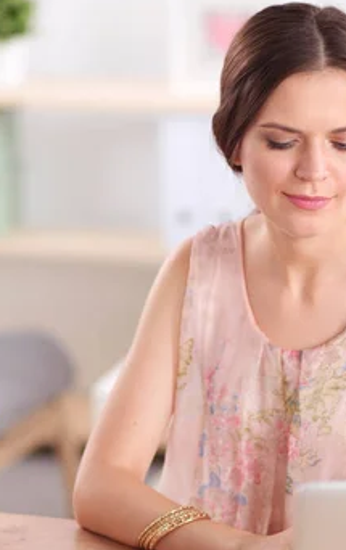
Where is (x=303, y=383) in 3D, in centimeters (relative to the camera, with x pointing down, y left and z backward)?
(14, -17, -186)

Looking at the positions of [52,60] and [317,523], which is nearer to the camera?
[317,523]

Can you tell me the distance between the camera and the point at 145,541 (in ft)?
5.49

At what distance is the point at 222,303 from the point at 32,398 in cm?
167

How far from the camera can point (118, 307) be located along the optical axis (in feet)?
12.8

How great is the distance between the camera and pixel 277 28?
179cm

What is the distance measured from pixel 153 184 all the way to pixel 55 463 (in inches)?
32.6

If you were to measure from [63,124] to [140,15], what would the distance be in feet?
1.19

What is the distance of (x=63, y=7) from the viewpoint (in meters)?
3.66

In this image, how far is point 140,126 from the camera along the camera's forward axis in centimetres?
374

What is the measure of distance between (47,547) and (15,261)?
2.23 meters

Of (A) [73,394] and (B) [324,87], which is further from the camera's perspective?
(A) [73,394]

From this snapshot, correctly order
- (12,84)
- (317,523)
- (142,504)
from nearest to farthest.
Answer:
1. (317,523)
2. (142,504)
3. (12,84)

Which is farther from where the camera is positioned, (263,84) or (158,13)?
(158,13)

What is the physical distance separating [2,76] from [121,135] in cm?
37

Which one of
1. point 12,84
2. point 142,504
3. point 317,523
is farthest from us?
point 12,84

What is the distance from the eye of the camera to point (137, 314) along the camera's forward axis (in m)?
3.88

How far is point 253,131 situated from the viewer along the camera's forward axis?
1784 mm

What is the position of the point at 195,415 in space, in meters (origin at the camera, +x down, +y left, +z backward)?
(0.20, -0.03, -1.95)

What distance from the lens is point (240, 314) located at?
1946 mm

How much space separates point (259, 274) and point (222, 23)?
162cm

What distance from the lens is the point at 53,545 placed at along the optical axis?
170 centimetres

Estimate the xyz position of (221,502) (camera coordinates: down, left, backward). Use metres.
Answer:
(0.32, -0.07, -1.95)
